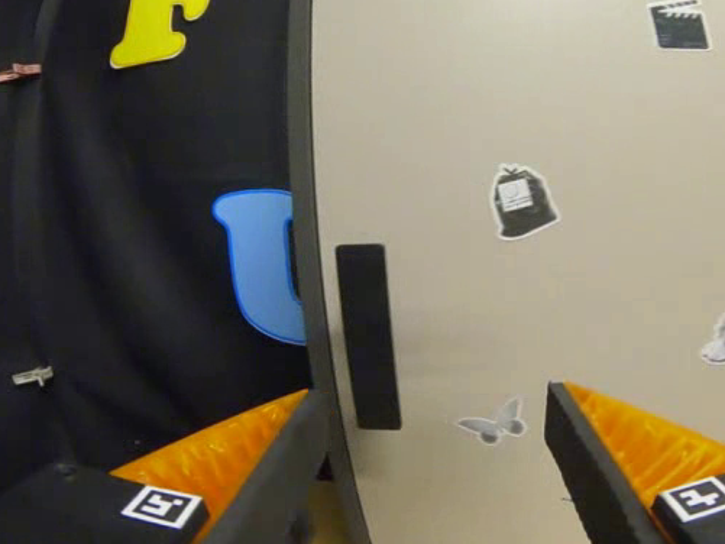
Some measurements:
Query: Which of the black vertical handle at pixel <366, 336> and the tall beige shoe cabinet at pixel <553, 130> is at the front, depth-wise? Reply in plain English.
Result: The tall beige shoe cabinet, by the look of it.
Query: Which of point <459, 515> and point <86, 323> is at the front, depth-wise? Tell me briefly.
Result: Point <459, 515>, by the look of it.
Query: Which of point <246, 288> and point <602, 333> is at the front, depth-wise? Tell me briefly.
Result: Point <602, 333>, by the look of it.
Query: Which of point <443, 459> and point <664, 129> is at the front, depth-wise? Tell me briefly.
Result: Point <664, 129>, by the look of it.
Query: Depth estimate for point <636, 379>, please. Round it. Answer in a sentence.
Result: Its depth is about 0.31 meters.
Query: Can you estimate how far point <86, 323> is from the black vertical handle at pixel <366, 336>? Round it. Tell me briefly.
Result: About 0.75 meters apart.
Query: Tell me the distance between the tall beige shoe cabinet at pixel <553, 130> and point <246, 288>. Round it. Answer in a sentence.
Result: They're about 0.65 meters apart.
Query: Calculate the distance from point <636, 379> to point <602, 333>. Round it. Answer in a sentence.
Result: The distance is about 0.06 meters.
